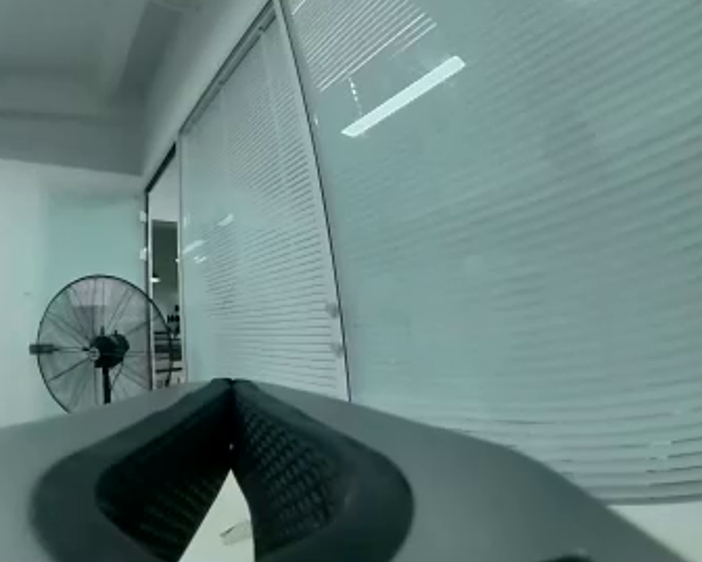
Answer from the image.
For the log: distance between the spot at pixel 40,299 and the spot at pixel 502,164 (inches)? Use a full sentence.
The 3D distance between the spot at pixel 40,299 and the spot at pixel 502,164 comes to 105.4 inches.
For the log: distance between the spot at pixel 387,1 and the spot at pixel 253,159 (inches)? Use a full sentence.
The 3D distance between the spot at pixel 387,1 and the spot at pixel 253,159 comes to 28.0 inches.
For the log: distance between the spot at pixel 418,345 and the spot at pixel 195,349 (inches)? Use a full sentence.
The 3D distance between the spot at pixel 418,345 and the spot at pixel 195,349 comes to 46.9 inches.
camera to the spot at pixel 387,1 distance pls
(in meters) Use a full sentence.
In camera coordinates, the spot at pixel 387,1 has a depth of 0.657 meters.
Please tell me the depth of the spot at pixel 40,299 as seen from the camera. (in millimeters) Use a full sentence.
From the lens, the spot at pixel 40,299 is about 1566 millimeters away.
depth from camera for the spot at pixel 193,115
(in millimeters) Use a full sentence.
The camera is separated from the spot at pixel 193,115 by 1463 millimeters.
